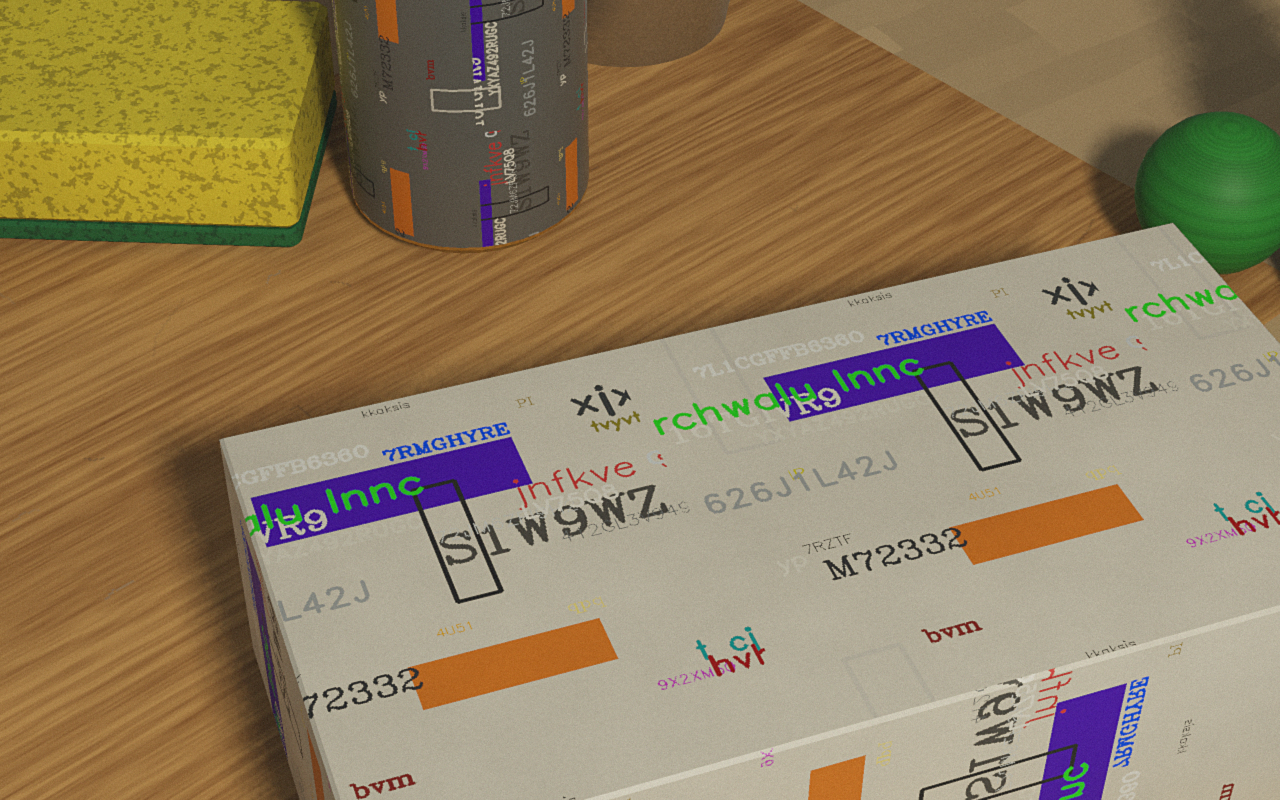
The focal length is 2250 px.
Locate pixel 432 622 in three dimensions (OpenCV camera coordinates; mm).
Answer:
(-39, 41, 419)

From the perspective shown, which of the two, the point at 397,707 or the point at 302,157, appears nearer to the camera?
the point at 397,707

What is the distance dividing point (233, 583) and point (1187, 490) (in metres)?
0.214

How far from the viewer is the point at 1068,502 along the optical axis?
0.444 metres

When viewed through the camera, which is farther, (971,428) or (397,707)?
(971,428)

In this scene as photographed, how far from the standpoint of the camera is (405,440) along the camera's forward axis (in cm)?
45.6

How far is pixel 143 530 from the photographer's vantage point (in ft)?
1.731

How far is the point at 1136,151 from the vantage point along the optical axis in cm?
64.5

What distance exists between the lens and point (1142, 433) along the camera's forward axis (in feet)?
1.506

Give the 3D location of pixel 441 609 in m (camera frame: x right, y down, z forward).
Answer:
(-0.037, 0.039, 0.421)

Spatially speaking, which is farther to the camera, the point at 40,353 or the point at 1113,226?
the point at 1113,226

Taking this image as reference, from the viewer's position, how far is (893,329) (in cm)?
48.4

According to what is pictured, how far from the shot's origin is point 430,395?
1.532 ft

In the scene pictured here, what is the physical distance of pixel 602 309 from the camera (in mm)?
590

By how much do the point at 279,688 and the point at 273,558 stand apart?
3.5 centimetres

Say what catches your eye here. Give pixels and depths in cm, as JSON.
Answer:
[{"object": "ball", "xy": [1215, 187], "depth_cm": 57.2}]

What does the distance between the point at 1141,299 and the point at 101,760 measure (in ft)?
0.802

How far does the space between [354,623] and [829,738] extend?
3.57 inches
